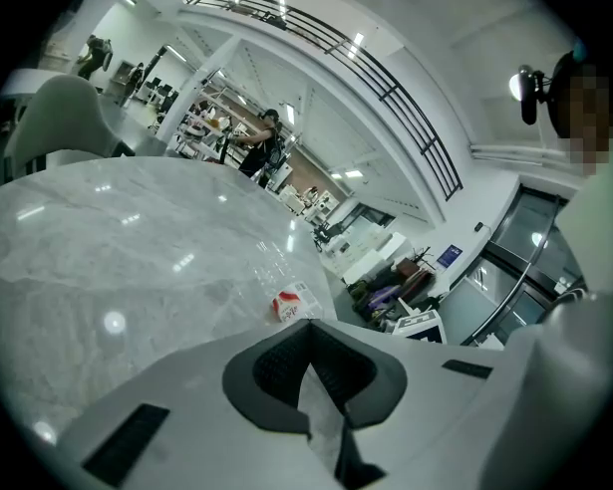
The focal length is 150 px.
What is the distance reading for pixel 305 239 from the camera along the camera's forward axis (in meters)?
0.74

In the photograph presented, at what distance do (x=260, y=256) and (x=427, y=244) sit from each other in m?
3.45

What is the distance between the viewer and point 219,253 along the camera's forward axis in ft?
0.84

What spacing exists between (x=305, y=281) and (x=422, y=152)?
11.069 ft

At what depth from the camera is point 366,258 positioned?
3252 millimetres

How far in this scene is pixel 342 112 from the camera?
2.05 metres

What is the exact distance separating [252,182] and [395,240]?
3.18 m

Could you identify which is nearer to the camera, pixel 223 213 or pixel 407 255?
pixel 223 213

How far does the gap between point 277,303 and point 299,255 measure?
11.71 inches

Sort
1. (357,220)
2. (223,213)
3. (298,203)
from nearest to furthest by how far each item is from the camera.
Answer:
(223,213) → (298,203) → (357,220)

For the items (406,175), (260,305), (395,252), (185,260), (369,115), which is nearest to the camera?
(185,260)

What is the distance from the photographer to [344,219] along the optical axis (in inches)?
212.86

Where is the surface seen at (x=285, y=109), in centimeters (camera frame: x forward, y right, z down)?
(300.4, -52.3, -340.6)

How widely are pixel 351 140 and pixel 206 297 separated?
409.5cm

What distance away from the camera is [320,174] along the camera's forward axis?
17.733 ft

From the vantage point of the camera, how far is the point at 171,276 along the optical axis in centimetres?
15.7

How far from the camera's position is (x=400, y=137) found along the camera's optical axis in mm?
1903

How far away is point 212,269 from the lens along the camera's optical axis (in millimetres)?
220

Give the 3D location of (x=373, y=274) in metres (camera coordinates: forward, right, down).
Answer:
(2.967, 1.392, 0.613)

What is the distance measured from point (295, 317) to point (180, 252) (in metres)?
0.20

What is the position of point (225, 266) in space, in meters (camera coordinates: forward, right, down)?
(0.245, -0.142, 0.038)

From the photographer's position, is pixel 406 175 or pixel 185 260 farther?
pixel 406 175

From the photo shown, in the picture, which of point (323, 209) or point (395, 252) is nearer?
point (395, 252)
